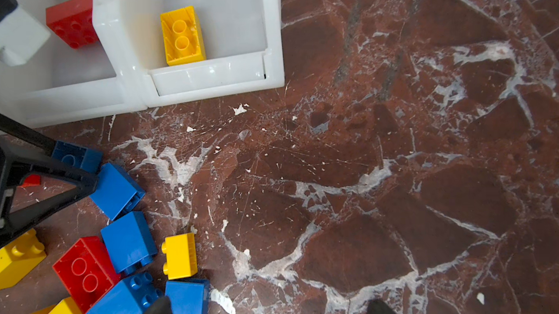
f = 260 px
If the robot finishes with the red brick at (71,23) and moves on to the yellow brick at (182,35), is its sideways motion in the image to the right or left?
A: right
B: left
A
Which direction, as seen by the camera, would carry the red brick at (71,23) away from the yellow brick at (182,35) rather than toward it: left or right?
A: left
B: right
A
